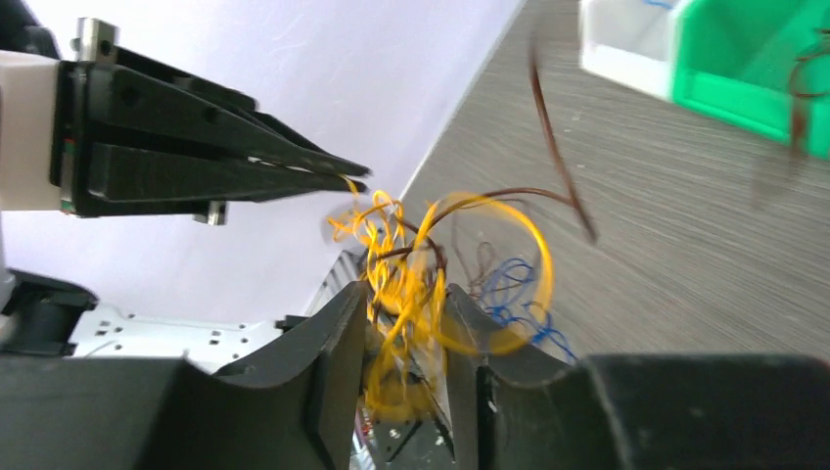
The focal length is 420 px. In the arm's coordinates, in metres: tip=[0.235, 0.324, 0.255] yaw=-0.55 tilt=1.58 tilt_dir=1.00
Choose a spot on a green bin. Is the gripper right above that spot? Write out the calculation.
Green bin: at (745, 36)
Going straight down, the gripper lands at: (694, 428)
Offset right in the picture ≈ 0.154 m
Offset up in the picture ≈ 0.231 m
Picture right, in the arm's axes = (cos(yaw), sin(yaw)) = (cos(-0.55), sin(-0.55)) = (0.853, -0.523)
Picture up, in the arm's axes = (-sin(yaw), cos(yaw)) = (0.523, 0.853)
Move = offset right · picture right + offset up · picture up = 0.154 · (0.853, -0.523) + 0.231 · (0.523, 0.853) = (0.252, 0.117) m
Goal = tip + move = (0.235, 0.324) + (0.252, 0.117) = (0.487, 0.441) m
Length of the move = √(0.252² + 0.117²) = 0.278 m
Lined up (within 0.02 m)? 0.278 ≥ 0.02, so no
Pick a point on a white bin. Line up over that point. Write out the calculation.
White bin: at (629, 26)
Going straight down, the gripper lands at: (694, 428)
Offset right in the picture ≈ 0.106 m, ignoring height (the point only appears left of the landing spot because of the viewpoint)
Offset up in the picture ≈ 0.342 m
Picture right, in the arm's axes = (cos(yaw), sin(yaw)) = (cos(-0.55), sin(-0.55)) = (0.853, -0.523)
Picture up, in the arm's axes = (-sin(yaw), cos(yaw)) = (0.523, 0.853)
Move = offset right · picture right + offset up · picture up = 0.106 · (0.853, -0.523) + 0.342 · (0.523, 0.853) = (0.269, 0.236) m
Goal = tip + move = (0.235, 0.324) + (0.269, 0.236) = (0.504, 0.560) m
Length of the move = √(0.269² + 0.236²) = 0.358 m
Lined up already (within 0.02 m)? 0.358 ≥ 0.02, so no
